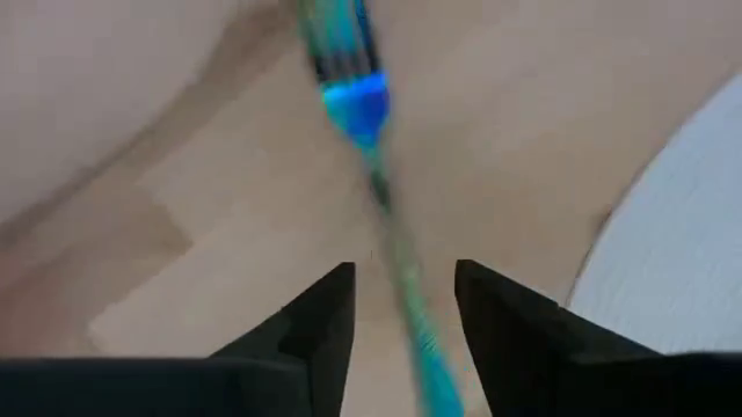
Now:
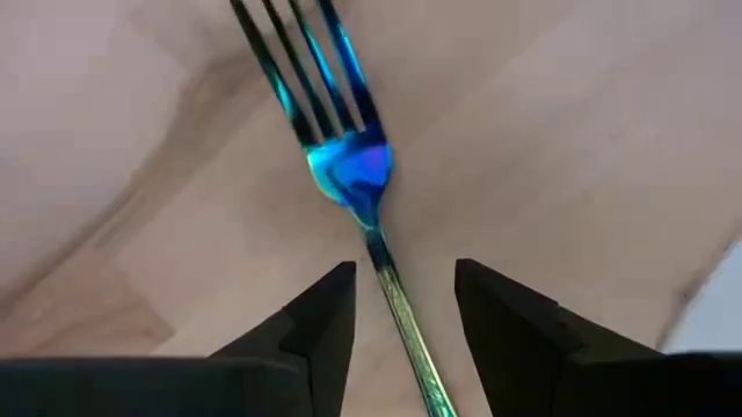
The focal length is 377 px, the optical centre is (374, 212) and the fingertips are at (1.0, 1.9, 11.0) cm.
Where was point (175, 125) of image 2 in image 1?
[214, 60]
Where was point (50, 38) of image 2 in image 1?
out of view
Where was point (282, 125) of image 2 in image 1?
[305, 64]
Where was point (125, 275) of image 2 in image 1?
[151, 189]
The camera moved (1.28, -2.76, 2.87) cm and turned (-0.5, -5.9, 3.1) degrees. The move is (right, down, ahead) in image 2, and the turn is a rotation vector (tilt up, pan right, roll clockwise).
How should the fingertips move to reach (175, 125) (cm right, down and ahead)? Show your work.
Match in image 1: (214, 60)
Lens distortion: small
Corrected for the turn = (214, 60) rotated by (0.5, 5.9, -3.1) degrees = (250, 70)
Parallax in x = 250 − 175 = 75 px
Pixels from centre = 250 − 374 = -124 px
Depth = (focal length × move right − pixels from centre × move ahead) / parallax = (377 × 1.28 − (-124) × 2.87) / 75 = (482.56 − (-355.88)) / 75 = 838.44 / 75 = 11.2 cm
Right of the camera = (x − centre x) × depth / focal length = (175 − 374) × 11.2 / 377 = -5.9 cm
Down from the camera = (y − centre y) × depth / focal length = (125 − 212) × 11.2 / 377 = -2.6 cm
Offset = (right, down, depth) − fingertips = (-5.9, -2.6, 11.2) − (1.0, 1.9, 11.0) = (-6.9, -4.5, 0.2) cm
Is that point where the fingertips would close? no
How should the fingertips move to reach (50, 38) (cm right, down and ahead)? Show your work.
Match in image 1: out of view, so can't triangulate
Depth by eye ≈ 10.9 cm
Right of the camera = (x − centre x) × depth / focal length = (50 − 374) × 10.9 / 377 = -9.4 cm
Down from the camera = (y − centre y) × depth / focal length = (38 − 212) × 10.9 / 377 = -5.0 cm
Offset = (right, down, depth) − fingertips = (-9.4, -5.0, 10.9) − (1.0, 1.9, 11.0) = (-10.4, -6.9, -0.1) cm
Is that point where the fingertips would close? no
